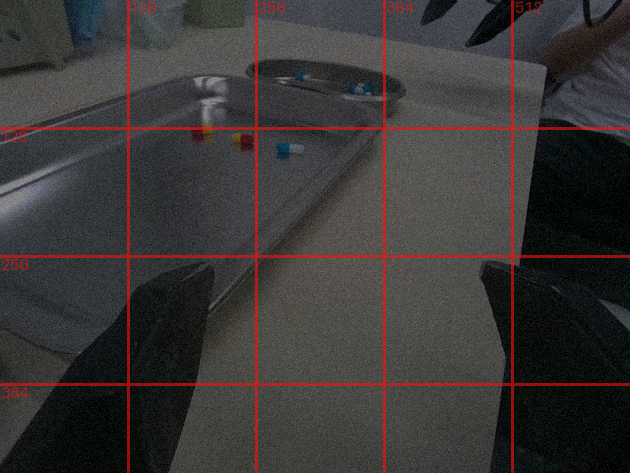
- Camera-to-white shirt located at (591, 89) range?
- Approx. 110 cm.
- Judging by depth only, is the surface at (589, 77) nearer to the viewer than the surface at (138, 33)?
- No.
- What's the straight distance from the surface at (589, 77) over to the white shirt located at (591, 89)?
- Approx. 6 cm.
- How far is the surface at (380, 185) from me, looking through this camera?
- Approx. 28 cm.
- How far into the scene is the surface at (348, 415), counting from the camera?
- Approx. 14 cm.
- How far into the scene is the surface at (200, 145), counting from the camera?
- Approx. 32 cm.
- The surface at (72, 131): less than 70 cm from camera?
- Yes.
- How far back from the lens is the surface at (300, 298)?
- Approx. 19 cm.
